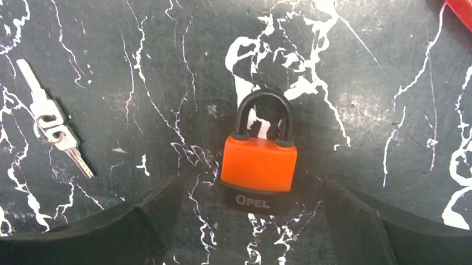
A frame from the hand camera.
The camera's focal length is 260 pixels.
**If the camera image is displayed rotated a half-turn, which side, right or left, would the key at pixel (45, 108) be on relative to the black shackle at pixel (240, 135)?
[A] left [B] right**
B

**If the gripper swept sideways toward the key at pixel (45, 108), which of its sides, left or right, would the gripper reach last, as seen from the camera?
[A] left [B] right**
A

